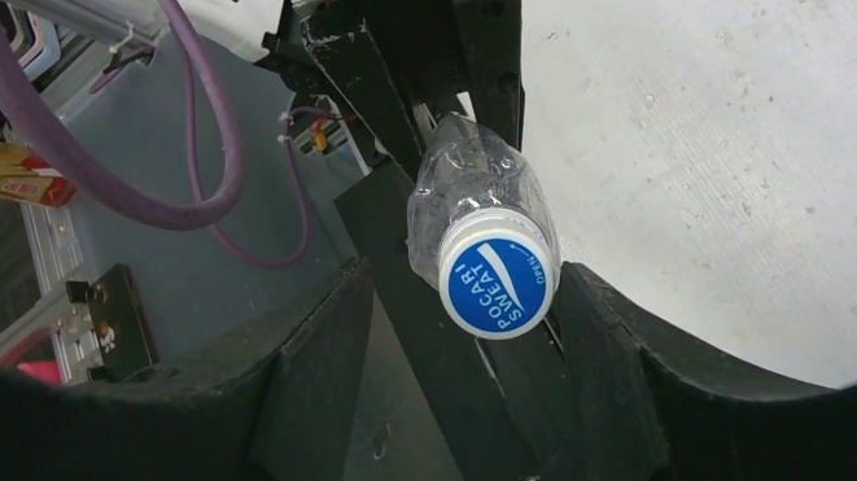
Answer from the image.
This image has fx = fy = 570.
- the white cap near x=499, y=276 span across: 2.9 cm
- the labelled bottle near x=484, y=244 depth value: 13.6 cm
